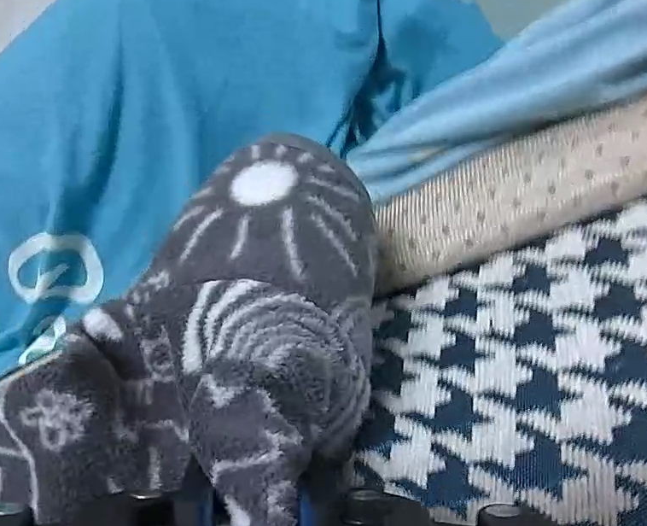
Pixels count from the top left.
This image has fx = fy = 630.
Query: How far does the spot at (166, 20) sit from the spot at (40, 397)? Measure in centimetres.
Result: approximately 18.9 centimetres
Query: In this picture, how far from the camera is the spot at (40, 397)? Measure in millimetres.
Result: approximately 115 millimetres
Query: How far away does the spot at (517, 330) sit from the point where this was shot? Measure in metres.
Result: approximately 0.179 metres
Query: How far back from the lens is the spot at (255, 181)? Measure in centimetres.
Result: approximately 15.3 centimetres
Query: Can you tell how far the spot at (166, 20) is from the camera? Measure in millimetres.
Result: approximately 251 millimetres
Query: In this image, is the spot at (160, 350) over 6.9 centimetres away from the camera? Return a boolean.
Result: true
